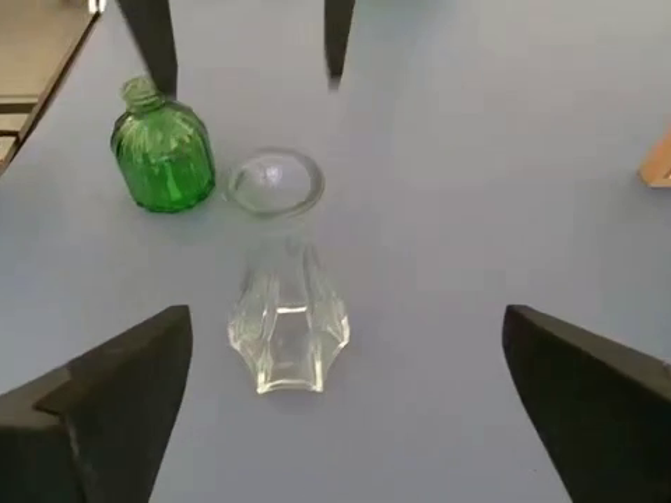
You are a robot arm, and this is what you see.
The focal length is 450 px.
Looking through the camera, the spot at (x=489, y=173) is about 34.9 cm away.
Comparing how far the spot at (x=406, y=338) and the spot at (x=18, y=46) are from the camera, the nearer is the spot at (x=406, y=338).
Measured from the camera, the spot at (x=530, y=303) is 28.2 cm away.
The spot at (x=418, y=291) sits 28.5 cm from the camera.
